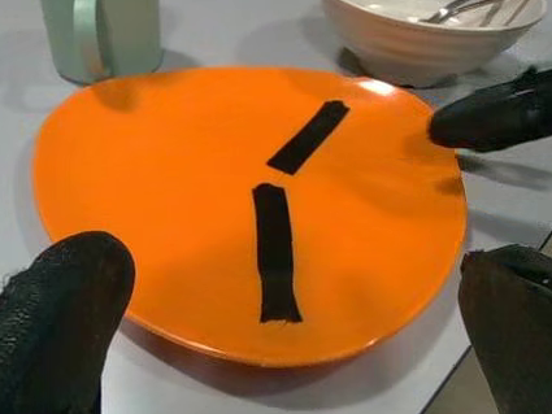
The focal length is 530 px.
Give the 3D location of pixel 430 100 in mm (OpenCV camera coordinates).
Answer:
(108, -74, 385)

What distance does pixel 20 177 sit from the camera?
28.2 cm

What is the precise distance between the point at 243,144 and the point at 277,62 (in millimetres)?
117

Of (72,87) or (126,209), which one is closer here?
(126,209)

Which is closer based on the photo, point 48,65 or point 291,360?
point 291,360

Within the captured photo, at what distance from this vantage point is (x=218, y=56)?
40.2 cm

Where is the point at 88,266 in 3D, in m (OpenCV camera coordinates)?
(-0.029, 0.009, 0.081)

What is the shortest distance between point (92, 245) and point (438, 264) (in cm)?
18.6

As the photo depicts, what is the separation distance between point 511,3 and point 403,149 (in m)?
0.17

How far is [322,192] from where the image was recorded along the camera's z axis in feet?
0.94

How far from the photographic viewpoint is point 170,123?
12.54 inches

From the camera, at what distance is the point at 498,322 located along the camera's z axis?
9.0 cm

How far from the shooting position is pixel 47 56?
0.38m

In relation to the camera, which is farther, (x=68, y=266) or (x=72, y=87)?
(x=72, y=87)

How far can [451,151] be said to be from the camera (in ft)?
1.00

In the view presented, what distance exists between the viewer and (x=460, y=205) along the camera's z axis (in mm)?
273

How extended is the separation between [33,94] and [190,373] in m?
0.23

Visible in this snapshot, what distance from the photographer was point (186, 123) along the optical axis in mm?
321

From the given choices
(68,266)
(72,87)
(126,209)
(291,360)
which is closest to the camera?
(68,266)

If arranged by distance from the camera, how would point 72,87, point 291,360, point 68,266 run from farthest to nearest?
point 72,87 → point 291,360 → point 68,266

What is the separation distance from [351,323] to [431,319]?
0.155 feet

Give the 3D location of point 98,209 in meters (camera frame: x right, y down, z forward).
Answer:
(-0.085, 0.002, 0.251)

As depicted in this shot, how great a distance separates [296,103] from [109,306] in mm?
275
